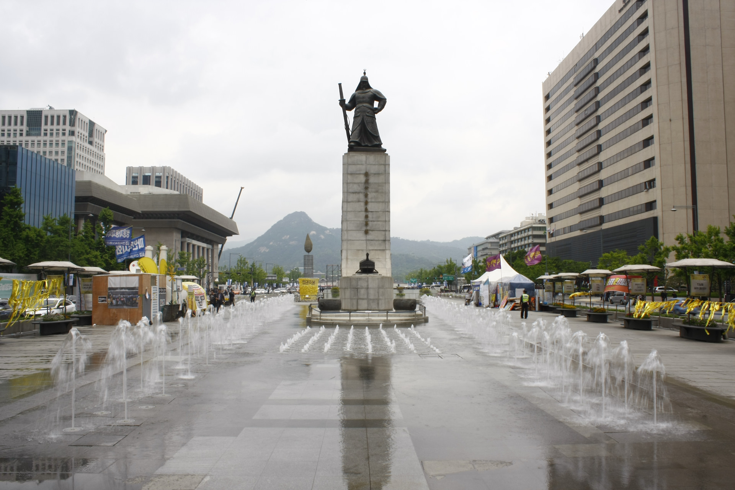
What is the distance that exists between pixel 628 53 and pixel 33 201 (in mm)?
80621

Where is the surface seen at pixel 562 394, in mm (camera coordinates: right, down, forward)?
(3553, 2730, 9258)

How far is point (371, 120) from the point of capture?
99.1 feet

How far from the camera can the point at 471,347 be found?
16000mm

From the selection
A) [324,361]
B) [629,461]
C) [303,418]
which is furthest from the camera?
[324,361]

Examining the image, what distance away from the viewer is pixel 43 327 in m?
20.6

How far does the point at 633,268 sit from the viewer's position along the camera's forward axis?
1021 inches

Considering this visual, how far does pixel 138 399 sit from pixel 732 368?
523 inches

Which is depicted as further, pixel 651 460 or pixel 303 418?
pixel 303 418

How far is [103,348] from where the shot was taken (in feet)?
51.2

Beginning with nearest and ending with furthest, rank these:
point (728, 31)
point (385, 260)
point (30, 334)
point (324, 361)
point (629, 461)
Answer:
point (629, 461), point (324, 361), point (30, 334), point (385, 260), point (728, 31)

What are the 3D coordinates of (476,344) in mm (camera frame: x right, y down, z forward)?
(3597, 3292, 16844)

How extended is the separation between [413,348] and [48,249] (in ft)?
115

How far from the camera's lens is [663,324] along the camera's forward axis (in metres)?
24.0

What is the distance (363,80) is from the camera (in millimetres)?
30641

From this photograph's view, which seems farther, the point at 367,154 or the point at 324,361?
the point at 367,154

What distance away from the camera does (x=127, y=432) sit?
6.93 meters

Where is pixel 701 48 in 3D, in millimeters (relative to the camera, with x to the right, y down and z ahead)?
(41307, -24330, 62781)

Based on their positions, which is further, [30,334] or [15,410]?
[30,334]

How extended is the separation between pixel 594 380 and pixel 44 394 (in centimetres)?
1070

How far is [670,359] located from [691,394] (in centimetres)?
491

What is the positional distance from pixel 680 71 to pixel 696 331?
5674cm

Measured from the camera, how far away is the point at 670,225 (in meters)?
61.8
